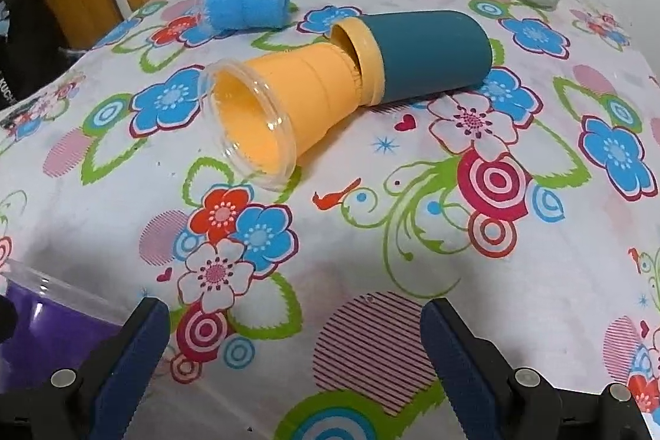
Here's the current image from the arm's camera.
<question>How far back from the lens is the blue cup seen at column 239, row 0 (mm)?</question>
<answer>298 mm.</answer>
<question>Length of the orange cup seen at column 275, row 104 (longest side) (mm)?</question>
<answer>91 mm.</answer>
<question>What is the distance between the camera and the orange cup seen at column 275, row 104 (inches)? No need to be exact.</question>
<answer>7 in.</answer>
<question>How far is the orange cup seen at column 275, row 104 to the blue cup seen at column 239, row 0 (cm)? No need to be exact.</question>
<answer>20 cm.</answer>
